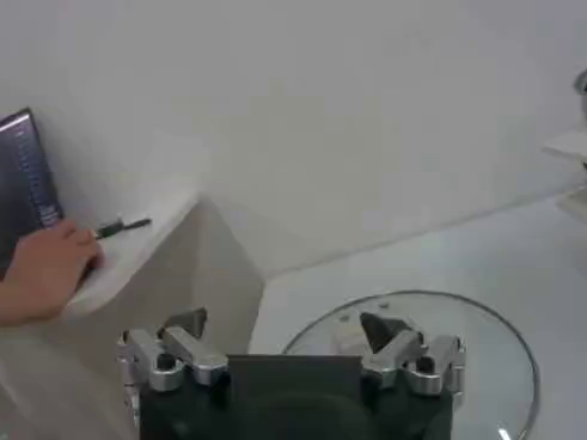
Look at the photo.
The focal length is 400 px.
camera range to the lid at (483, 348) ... 423 millimeters
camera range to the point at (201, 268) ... 771 millimeters
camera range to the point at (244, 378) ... 132 millimeters
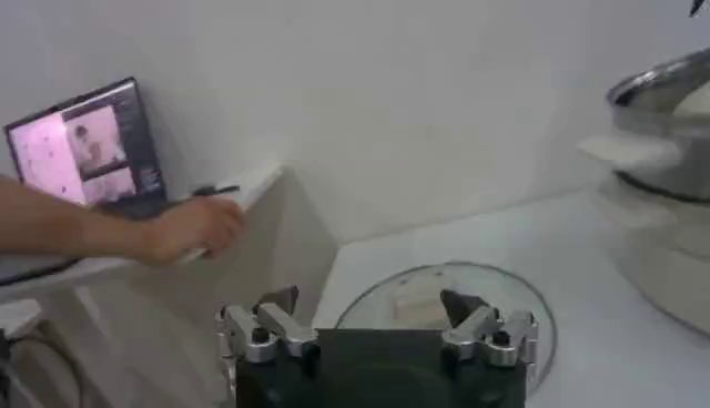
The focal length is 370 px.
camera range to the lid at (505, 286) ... 499 millimeters
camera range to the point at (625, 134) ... 341 millimeters
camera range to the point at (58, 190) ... 796 millimeters
